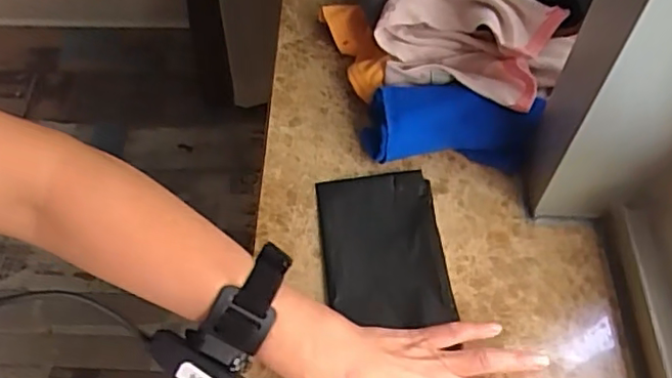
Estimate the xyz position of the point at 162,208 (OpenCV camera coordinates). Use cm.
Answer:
(-10.2, 1.1, 35.8)

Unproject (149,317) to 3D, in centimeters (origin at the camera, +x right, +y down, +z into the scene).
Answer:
(-39.7, 27.3, 130.7)

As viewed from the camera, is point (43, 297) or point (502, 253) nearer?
point (502, 253)

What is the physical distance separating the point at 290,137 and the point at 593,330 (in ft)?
0.922

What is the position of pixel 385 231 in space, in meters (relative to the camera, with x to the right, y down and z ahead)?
(0.038, 0.033, 0.490)

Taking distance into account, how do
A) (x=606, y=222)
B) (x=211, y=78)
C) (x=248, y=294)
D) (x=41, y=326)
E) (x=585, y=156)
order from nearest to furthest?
(x=248, y=294) → (x=585, y=156) → (x=606, y=222) → (x=41, y=326) → (x=211, y=78)

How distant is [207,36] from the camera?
1.612 metres

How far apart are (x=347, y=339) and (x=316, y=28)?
1.168 feet

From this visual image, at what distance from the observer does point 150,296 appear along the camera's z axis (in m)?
0.363

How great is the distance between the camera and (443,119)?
0.525 m

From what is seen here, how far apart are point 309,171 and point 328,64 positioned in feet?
0.414

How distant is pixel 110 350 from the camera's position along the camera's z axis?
4.233 ft

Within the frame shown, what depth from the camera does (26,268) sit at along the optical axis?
1394mm

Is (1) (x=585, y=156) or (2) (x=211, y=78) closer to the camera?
(1) (x=585, y=156)

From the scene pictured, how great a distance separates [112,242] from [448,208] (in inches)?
10.99

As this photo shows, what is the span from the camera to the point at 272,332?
1.172 ft

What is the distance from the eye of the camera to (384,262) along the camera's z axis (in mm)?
477

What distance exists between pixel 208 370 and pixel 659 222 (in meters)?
0.343

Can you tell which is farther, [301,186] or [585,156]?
[301,186]

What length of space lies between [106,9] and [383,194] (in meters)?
1.425

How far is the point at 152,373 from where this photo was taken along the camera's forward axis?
1.260m

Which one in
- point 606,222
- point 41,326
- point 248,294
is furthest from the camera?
point 41,326

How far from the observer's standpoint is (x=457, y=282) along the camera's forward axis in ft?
1.572
